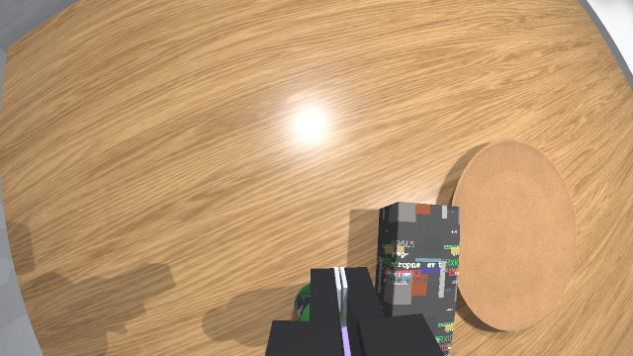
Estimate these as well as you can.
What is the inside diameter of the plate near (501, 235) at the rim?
10 inches
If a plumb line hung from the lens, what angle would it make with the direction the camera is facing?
14 deg
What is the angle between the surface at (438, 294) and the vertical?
90 deg
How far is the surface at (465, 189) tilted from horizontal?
25 deg
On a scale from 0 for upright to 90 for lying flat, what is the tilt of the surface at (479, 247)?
90 deg
